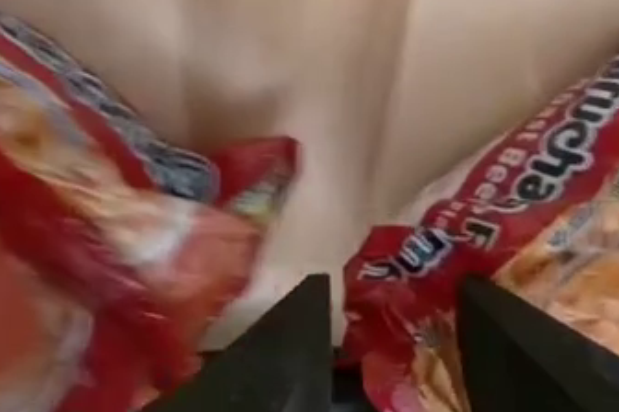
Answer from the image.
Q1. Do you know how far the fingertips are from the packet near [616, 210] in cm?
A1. 4.2 cm

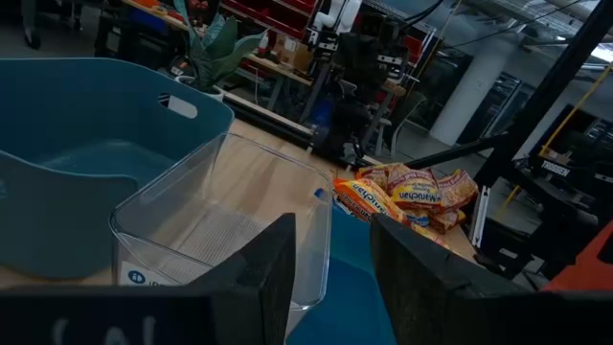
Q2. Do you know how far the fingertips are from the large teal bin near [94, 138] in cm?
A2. 44.4 cm

